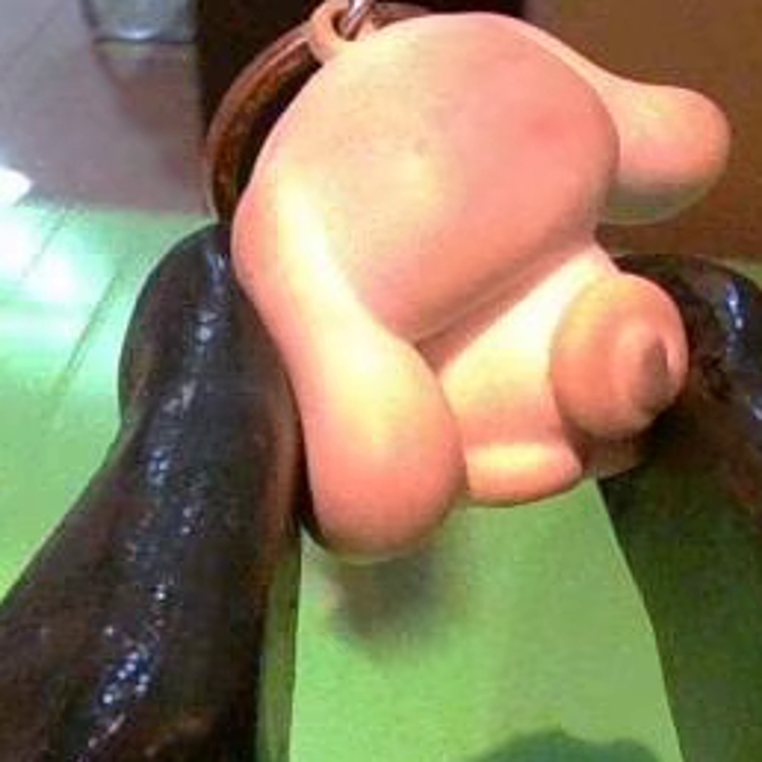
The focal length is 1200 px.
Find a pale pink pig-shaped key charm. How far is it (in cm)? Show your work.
Position in the image: (474, 355)
Opposite edges: (234, 250), (684, 333)
Size in pixels = √((684 - 234)² + (333 - 250)²) = 458 px
True size ≈ 3.2 cm
Depth = focal length · true size / size in pixels = 1200 · 3.2 / 458 = 8.4 cm
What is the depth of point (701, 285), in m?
0.089
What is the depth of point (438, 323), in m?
0.082
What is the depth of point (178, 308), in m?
0.084
